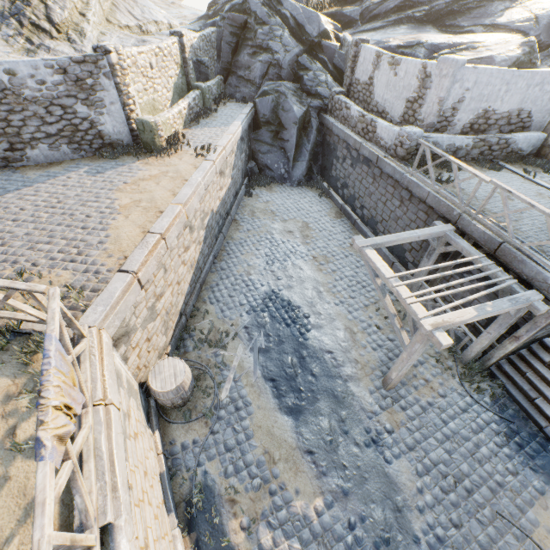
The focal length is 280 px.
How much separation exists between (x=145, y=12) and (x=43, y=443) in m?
25.9

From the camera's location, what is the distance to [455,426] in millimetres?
7176

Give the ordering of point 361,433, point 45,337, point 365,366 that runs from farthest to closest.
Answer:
point 365,366
point 361,433
point 45,337

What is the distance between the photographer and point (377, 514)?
19.4 feet

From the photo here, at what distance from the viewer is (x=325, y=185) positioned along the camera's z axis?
1555cm

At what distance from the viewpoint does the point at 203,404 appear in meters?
7.39

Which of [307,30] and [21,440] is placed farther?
[307,30]

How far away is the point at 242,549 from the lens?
17.9 ft

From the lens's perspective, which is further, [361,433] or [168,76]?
[168,76]

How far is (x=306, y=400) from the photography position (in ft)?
24.7

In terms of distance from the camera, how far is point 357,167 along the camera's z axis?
13.1 meters

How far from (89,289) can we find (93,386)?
7.80ft

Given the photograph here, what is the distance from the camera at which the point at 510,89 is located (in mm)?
9945

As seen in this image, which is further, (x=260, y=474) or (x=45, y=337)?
(x=260, y=474)

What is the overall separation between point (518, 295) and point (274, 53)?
1601 cm

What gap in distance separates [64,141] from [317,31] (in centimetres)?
1429

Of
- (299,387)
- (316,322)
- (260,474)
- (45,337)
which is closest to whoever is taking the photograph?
(45,337)

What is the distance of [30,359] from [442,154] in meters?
11.4

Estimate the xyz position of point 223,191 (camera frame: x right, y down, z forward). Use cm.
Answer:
(-222, -364, 1195)

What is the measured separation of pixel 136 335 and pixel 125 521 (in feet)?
12.3

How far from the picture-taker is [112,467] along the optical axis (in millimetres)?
3648

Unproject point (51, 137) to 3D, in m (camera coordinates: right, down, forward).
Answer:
(-7.81, -4.78, 9.59)

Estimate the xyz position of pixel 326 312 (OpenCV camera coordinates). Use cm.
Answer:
(183, 132, 969)
